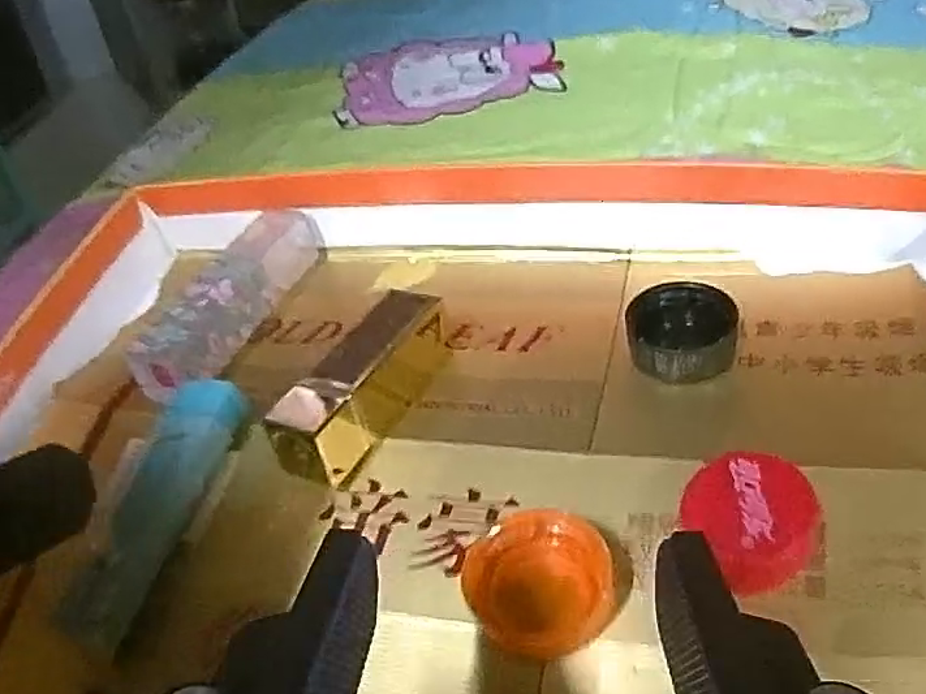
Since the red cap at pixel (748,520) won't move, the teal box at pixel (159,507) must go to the right in the image to meet it.
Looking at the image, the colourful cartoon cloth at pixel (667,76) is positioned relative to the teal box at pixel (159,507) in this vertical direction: up.
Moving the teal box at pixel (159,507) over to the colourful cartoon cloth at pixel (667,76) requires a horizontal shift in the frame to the right.
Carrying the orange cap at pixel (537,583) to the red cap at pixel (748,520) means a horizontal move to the right in the frame.
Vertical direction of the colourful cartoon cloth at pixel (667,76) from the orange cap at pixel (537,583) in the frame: up
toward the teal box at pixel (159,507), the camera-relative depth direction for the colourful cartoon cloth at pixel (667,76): closer
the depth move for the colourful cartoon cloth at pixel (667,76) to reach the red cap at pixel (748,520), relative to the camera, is closer
